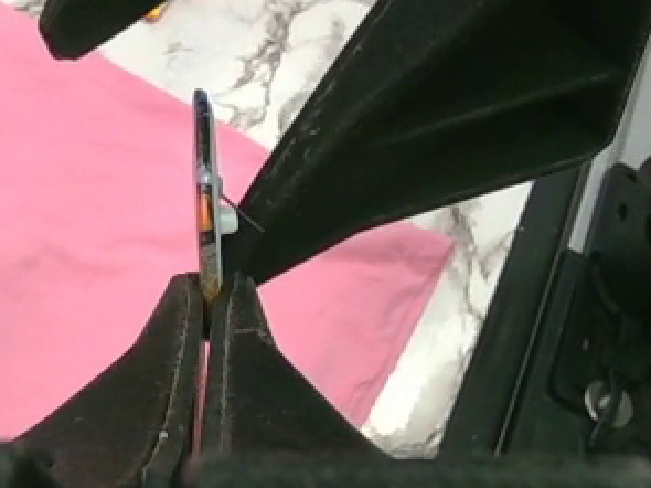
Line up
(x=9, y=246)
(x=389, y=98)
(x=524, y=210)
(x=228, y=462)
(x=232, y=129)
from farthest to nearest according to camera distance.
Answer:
1. (x=524, y=210)
2. (x=232, y=129)
3. (x=9, y=246)
4. (x=389, y=98)
5. (x=228, y=462)

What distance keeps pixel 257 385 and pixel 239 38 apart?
0.518 metres

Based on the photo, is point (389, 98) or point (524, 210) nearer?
point (389, 98)

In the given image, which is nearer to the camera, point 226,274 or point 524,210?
point 226,274

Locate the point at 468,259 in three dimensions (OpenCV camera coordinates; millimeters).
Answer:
(90, 9, 558)

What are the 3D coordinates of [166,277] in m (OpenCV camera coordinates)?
(-0.089, 0.018, 0.481)

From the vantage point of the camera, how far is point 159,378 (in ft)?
0.320

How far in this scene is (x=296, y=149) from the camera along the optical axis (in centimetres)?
14.4

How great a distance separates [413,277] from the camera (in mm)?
534

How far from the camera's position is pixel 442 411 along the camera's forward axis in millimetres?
500

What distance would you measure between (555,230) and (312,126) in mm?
479

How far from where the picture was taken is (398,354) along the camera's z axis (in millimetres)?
506

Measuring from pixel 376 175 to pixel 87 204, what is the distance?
0.357 meters

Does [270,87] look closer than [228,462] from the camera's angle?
No

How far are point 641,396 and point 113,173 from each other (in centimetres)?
34.0

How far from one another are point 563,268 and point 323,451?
20.48 inches

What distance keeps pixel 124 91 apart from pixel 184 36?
6.9cm

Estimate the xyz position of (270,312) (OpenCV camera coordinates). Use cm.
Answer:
(-3.2, 3.8, 49.3)

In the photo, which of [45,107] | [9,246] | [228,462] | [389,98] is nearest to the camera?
[228,462]

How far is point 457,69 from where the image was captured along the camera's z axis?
15.1 centimetres

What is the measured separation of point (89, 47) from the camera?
7.62 inches

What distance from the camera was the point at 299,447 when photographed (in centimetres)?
8.0

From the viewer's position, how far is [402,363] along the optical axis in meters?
0.507
